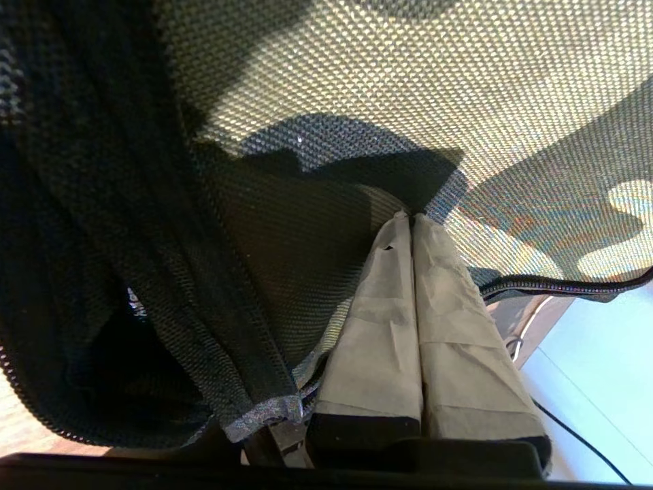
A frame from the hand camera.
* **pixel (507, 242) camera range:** 16.7 centimeters
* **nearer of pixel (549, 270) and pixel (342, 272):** pixel (342, 272)
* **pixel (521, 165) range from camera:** 13.6 centimeters
